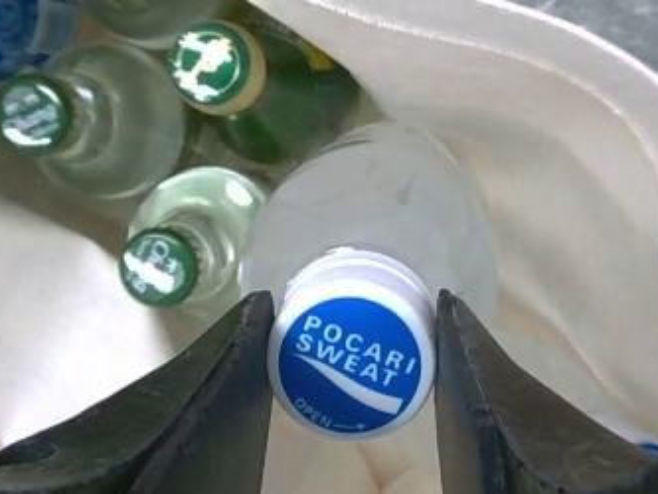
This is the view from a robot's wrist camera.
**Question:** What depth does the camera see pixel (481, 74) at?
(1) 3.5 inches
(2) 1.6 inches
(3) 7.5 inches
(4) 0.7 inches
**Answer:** 3

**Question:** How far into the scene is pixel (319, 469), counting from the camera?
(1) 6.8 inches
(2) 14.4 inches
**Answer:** 2

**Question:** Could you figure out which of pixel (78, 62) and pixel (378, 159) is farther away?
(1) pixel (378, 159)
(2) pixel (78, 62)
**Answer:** 2

